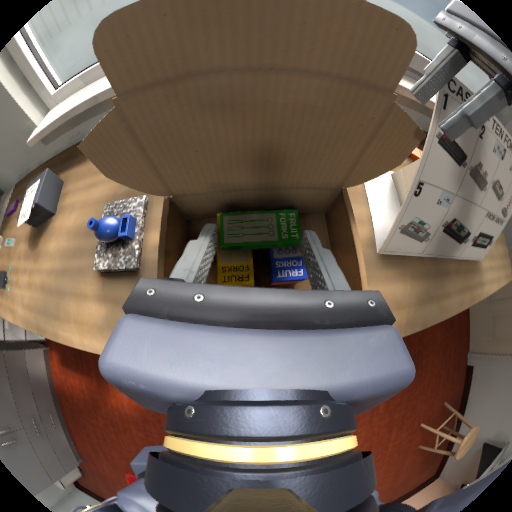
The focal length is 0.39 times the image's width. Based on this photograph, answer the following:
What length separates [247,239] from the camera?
23.1 cm

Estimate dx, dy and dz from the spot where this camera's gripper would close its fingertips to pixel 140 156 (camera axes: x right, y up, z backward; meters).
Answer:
(-0.113, 0.079, 0.015)

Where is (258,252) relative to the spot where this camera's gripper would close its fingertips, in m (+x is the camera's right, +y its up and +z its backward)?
(0.000, -0.011, -0.120)

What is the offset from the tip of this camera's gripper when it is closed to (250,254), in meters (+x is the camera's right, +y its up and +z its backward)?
(-0.010, -0.014, -0.082)

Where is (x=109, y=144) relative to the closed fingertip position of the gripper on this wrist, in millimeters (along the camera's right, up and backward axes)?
(-134, 84, 41)

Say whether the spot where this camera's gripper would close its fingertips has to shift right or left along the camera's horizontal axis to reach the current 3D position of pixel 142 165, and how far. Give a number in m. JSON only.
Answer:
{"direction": "left", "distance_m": 0.117}

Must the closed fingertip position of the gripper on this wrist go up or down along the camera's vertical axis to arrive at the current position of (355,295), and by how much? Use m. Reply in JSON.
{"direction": "down", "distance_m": 0.033}

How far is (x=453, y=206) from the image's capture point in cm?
20.0

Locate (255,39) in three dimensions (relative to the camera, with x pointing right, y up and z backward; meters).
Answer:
(0.000, 0.124, -0.064)

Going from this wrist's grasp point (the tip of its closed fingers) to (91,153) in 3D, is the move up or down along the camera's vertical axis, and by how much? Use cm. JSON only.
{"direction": "up", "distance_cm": 8.2}

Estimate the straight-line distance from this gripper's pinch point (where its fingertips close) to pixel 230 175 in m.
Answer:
0.086

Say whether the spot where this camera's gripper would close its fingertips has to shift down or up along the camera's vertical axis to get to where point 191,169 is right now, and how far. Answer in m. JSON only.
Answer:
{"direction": "up", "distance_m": 0.073}

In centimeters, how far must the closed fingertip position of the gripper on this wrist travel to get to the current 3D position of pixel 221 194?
10.5

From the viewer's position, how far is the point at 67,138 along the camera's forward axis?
1.141 feet

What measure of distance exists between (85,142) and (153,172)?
8.2 centimetres

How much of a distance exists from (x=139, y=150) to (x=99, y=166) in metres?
0.055

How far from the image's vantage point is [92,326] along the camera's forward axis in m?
0.249

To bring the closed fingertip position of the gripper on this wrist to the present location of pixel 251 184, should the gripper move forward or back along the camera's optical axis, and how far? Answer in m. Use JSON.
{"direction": "forward", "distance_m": 0.056}

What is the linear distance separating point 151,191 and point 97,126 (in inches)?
4.40

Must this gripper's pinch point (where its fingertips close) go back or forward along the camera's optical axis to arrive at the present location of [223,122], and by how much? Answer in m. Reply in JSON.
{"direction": "back", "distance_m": 0.034}
